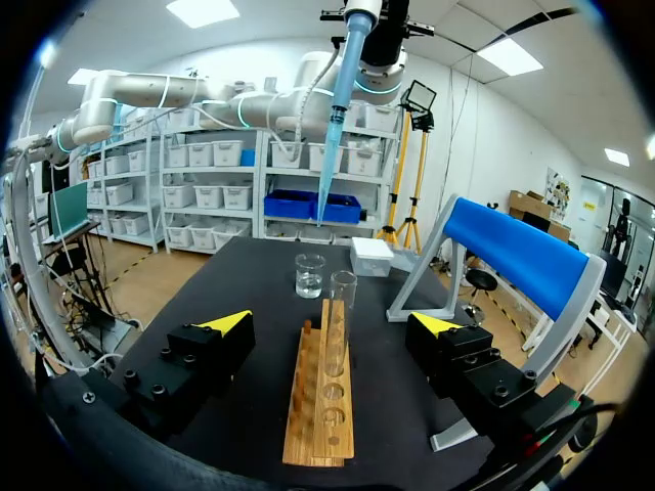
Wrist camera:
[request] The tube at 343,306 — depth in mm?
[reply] 165 millimeters
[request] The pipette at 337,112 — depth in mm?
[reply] 108 millimeters
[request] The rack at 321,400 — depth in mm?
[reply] 167 millimeters
